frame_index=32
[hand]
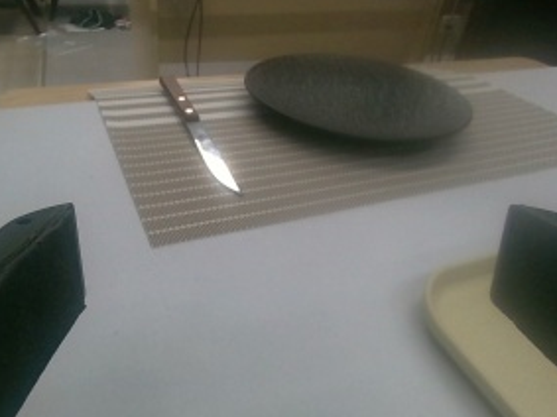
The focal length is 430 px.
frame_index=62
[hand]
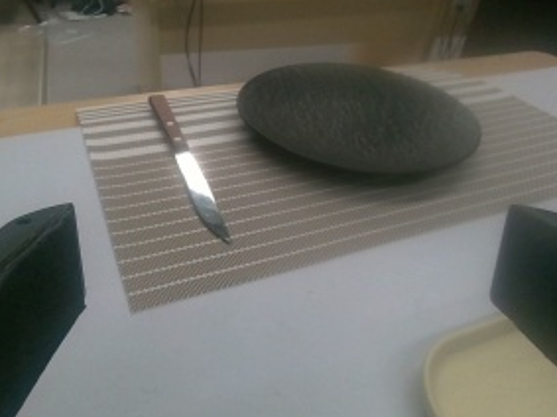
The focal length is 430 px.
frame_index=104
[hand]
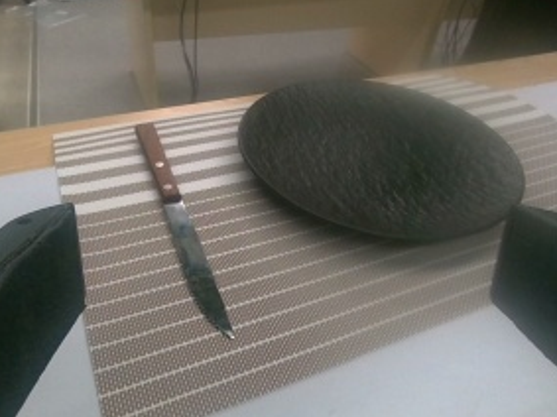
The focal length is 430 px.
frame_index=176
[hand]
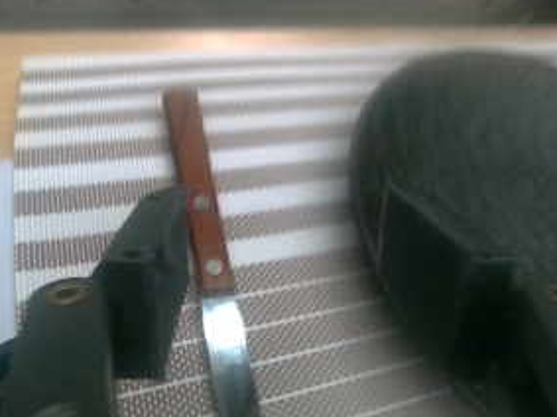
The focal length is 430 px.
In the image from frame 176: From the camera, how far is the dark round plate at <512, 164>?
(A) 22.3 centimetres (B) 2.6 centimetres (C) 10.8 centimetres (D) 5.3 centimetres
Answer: A
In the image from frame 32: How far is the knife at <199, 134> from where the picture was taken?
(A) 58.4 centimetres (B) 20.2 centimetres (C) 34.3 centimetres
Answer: C
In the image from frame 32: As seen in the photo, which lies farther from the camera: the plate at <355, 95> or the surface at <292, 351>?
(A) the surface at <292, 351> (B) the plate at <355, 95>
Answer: B
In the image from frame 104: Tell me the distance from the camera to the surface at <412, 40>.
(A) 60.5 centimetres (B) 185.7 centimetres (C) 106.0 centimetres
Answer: B
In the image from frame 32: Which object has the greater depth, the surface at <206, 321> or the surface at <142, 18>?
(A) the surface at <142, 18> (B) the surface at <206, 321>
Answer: A
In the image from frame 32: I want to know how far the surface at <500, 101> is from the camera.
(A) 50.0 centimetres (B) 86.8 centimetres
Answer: A
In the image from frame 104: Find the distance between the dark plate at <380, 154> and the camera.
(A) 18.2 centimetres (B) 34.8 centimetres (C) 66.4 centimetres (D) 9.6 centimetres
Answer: B
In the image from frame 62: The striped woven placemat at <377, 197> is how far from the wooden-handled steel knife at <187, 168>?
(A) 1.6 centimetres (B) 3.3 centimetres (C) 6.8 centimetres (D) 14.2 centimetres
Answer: D
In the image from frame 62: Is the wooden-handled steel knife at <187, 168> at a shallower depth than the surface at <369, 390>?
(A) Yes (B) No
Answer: B
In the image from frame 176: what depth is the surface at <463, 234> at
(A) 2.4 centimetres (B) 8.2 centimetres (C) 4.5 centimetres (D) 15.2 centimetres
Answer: B
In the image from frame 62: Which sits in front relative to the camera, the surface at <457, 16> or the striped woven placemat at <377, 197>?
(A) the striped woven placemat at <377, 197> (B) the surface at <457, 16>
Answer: A
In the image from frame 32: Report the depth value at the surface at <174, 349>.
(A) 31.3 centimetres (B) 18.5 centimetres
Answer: B
